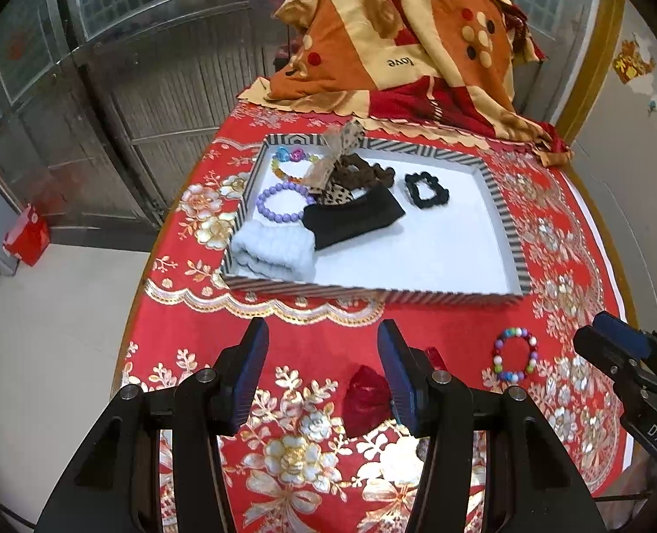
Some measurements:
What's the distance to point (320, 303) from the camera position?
Approximately 26.6 centimetres.
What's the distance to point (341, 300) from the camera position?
Approximately 26.6 centimetres.
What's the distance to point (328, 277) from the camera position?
Approximately 27.8 centimetres.
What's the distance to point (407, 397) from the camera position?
Approximately 7.6 centimetres.
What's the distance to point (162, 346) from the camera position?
Approximately 23.1 centimetres.
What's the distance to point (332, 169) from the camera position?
Approximately 30.8 centimetres.
